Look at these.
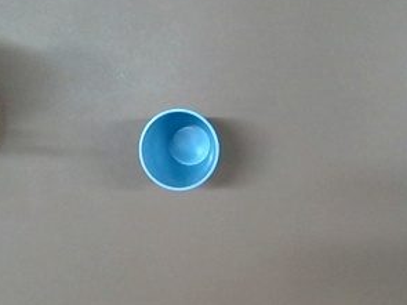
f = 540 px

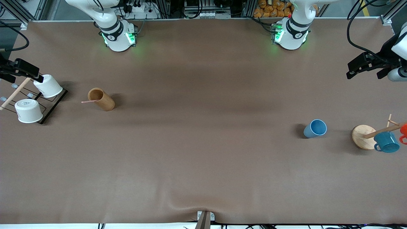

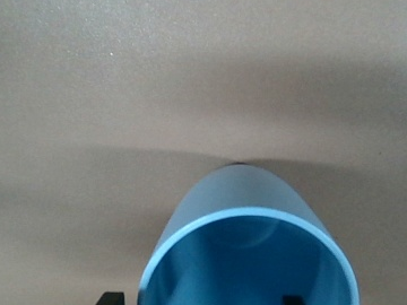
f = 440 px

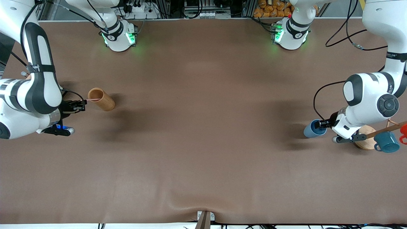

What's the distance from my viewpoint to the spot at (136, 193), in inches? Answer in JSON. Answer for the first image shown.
{"value_in": 25.0}
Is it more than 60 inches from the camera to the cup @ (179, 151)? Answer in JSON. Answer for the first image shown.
{"value": false}
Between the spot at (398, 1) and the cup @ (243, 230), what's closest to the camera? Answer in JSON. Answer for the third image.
{"value": "spot at (398, 1)"}
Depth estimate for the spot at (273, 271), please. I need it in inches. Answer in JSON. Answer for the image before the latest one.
{"value_in": 9.0}
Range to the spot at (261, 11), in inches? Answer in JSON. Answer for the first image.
{"value_in": 24.0}
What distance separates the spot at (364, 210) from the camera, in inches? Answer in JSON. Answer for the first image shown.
{"value_in": 24.3}
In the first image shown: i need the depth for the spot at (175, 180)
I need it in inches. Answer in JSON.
{"value_in": 22.1}
